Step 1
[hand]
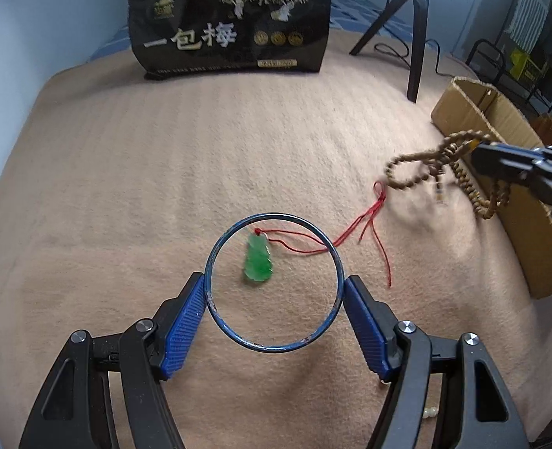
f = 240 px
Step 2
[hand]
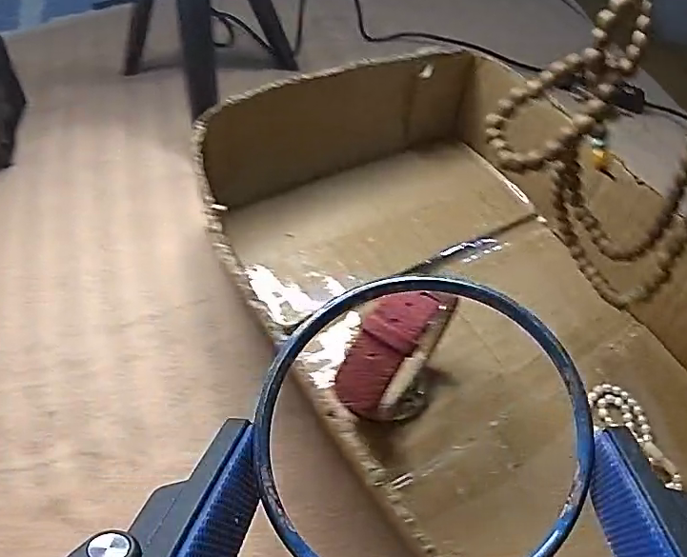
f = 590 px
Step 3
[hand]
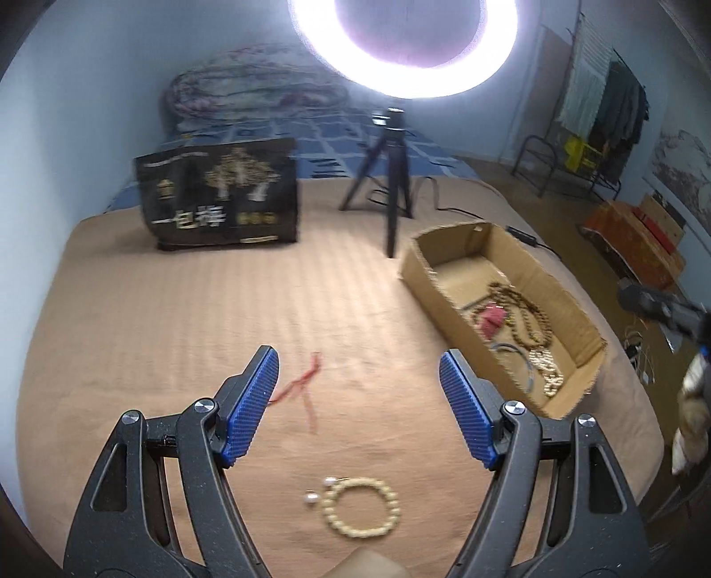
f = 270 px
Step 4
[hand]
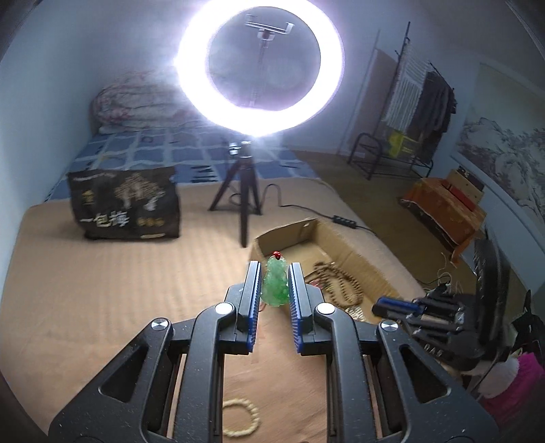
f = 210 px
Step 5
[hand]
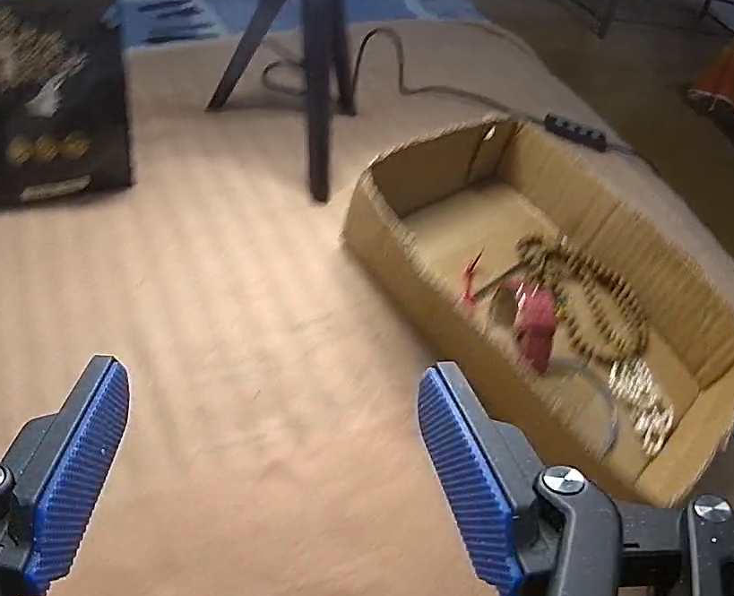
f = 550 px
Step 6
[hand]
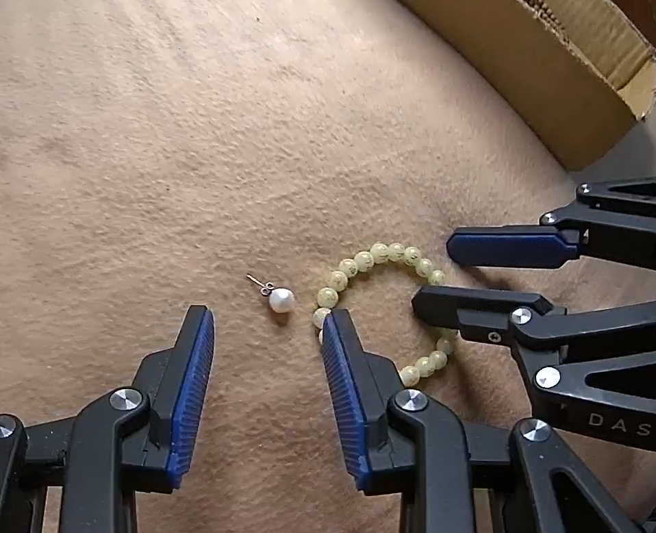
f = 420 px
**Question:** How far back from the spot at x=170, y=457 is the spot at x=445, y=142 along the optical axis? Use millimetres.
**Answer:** 134 mm

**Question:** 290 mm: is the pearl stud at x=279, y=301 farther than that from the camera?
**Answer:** no

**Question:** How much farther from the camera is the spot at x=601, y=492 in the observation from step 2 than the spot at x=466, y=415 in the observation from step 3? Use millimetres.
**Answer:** 22 mm

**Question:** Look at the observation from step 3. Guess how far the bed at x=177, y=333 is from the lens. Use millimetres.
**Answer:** 254 mm

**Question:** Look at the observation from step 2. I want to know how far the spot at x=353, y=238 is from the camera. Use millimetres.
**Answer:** 284 mm

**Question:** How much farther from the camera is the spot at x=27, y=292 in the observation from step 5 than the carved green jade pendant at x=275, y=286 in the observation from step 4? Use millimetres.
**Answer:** 164 mm

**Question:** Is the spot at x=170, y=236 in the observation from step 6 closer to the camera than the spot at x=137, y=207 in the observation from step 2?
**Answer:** yes

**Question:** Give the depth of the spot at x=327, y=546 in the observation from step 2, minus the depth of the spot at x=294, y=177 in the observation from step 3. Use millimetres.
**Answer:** -120 mm

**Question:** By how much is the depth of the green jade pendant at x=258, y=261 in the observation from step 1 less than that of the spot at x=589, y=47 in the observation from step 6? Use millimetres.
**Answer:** 138 mm

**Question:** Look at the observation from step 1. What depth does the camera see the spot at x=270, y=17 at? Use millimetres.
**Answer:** 193 mm

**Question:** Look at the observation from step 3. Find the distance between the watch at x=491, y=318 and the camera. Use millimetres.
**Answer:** 245 mm

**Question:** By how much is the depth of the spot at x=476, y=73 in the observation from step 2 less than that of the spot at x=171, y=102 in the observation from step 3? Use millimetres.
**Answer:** 354 mm

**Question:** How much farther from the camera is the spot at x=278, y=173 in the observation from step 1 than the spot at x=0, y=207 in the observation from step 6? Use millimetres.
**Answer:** 52 mm

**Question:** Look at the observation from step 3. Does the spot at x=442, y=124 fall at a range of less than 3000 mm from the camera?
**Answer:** yes

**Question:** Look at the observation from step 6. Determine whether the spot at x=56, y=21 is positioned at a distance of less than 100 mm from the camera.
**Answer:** no

